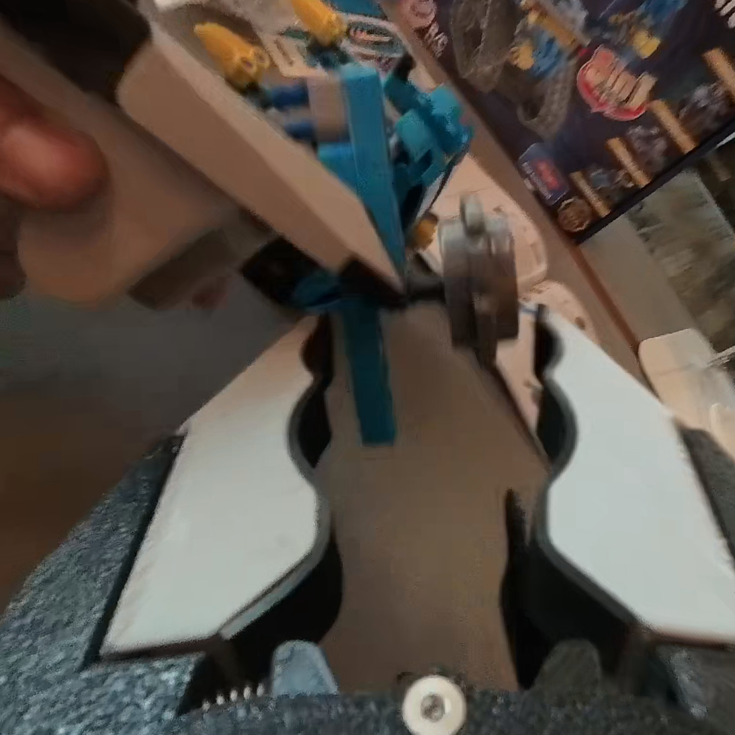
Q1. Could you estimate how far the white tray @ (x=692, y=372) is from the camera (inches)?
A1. 19.6 in

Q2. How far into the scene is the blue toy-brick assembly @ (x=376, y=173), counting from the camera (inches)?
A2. 4.8 in

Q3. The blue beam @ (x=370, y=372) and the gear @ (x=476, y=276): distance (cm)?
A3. 3.6 cm

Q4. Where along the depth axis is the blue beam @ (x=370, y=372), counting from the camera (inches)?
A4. 5.0 in

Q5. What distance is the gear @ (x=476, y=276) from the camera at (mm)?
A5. 107 mm

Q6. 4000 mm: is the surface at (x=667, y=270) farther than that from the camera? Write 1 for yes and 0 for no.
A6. 0

